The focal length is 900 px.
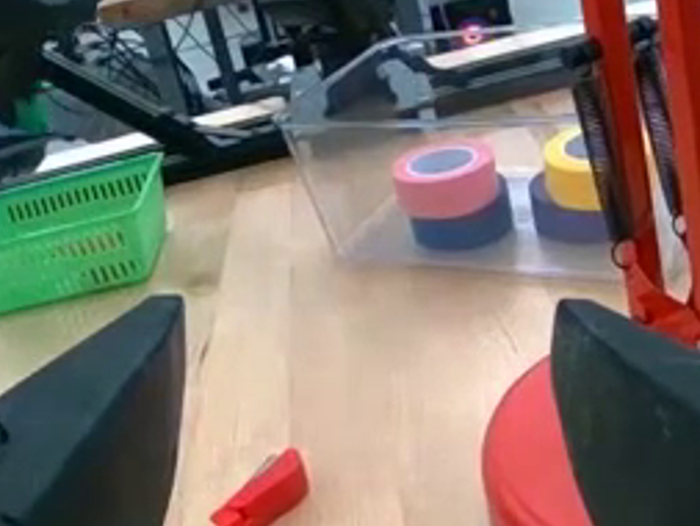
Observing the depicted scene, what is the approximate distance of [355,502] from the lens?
0.38 meters

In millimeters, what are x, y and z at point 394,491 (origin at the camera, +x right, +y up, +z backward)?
(17, -92, -375)

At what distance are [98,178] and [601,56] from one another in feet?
1.57

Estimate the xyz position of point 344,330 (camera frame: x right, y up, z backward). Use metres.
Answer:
(-0.004, -0.036, -0.494)

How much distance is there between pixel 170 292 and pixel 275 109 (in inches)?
12.01

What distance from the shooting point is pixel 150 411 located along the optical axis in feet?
0.29

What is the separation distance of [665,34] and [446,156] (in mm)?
241

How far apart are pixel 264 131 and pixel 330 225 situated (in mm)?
242

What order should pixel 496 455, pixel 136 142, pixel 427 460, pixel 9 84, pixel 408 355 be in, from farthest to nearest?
1. pixel 136 142
2. pixel 9 84
3. pixel 408 355
4. pixel 427 460
5. pixel 496 455

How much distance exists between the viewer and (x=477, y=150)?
1.564 feet

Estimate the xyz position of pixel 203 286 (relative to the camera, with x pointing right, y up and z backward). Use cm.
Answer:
(-9.6, -1.4, -58.1)

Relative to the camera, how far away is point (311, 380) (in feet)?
1.50

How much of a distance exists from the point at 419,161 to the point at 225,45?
2.48m

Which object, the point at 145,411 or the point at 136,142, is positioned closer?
the point at 145,411

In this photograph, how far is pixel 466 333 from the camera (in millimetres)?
464

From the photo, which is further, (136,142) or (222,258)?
(136,142)

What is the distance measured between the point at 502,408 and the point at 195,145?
0.48 m

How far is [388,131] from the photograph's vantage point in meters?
0.50

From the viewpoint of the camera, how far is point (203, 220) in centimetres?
67.6

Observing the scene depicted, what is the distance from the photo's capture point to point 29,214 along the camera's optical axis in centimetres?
67.9

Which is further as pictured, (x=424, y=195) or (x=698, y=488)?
(x=424, y=195)

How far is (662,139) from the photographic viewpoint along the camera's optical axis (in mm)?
286

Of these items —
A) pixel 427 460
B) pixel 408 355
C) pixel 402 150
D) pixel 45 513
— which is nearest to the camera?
pixel 45 513
